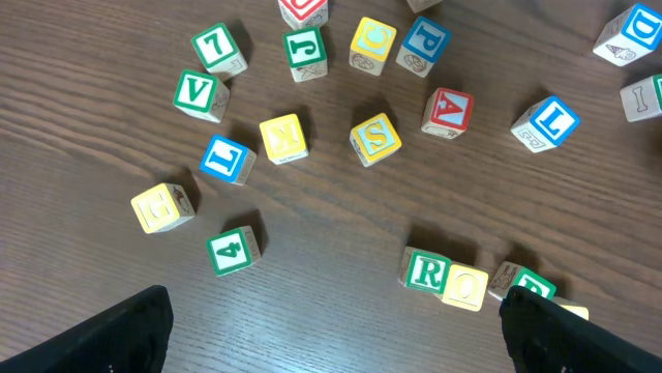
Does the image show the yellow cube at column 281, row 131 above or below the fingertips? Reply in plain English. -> The yellow cube at column 281, row 131 appears above the fingertips in the image.
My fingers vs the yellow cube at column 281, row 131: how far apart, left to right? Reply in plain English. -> The TCP must translate sideways to align with the yellow cube at column 281, row 131, by 0.040 m left.
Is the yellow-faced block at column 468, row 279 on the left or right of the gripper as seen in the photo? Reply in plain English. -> Aligning the TCP with the yellow-faced block at column 468, row 279 requires a shift to the right.
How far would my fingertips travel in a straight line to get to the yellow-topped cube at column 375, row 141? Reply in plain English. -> Straight-line range from the fingertips to the yellow-topped cube at column 375, row 141: 0.180 m.
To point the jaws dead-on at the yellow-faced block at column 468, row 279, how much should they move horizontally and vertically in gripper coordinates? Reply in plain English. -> Aligning the claw with the yellow-faced block at column 468, row 279 in the gripper's frame takes 0.101 m right and 0.100 m down.
